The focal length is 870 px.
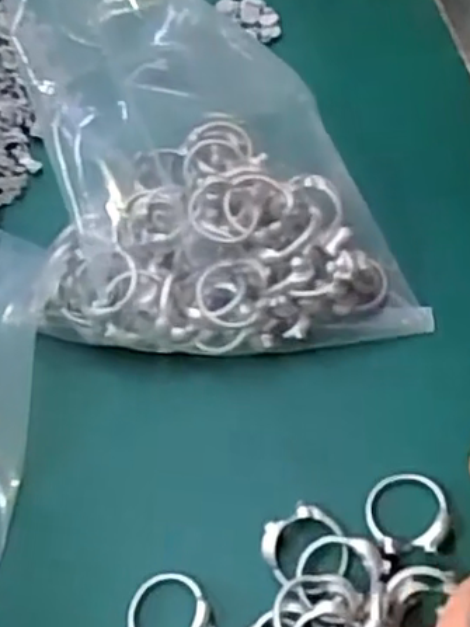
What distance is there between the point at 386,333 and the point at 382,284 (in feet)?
0.058

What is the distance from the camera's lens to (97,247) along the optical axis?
11.50 inches

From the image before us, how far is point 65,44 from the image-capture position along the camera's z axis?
348 millimetres

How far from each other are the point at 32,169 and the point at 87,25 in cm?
6.3

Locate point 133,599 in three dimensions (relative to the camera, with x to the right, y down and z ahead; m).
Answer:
(-0.030, 0.083, 0.266)

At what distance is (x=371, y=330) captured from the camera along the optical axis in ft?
0.958

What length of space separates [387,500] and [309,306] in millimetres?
64

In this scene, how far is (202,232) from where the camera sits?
0.286 m

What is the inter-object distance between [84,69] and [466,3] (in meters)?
0.504

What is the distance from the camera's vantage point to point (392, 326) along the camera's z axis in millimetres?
293

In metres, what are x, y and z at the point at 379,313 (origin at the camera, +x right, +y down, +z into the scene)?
(0.049, 0.000, 0.297)

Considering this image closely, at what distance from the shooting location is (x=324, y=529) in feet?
0.874

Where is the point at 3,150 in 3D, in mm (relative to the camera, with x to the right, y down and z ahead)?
(-91, -64, 337)

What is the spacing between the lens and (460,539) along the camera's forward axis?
0.264 m

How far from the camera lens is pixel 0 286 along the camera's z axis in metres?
0.305

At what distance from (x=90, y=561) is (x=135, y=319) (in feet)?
0.252

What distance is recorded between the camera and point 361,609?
253mm

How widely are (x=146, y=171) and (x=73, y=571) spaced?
0.146 m
